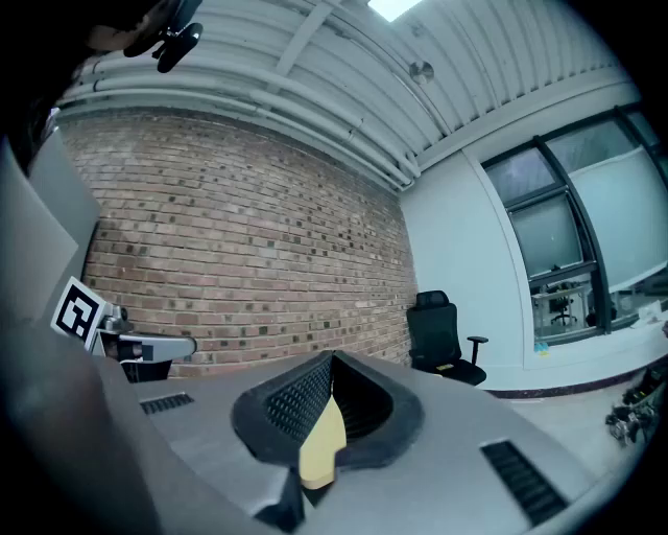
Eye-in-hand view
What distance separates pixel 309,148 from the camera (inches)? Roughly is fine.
49 in
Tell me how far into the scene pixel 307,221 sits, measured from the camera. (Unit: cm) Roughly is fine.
104 cm
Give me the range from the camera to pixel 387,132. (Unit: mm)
1407 mm
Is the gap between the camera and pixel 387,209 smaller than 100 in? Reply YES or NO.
YES
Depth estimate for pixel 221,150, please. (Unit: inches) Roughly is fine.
29 in
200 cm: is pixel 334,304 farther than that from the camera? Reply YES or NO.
NO
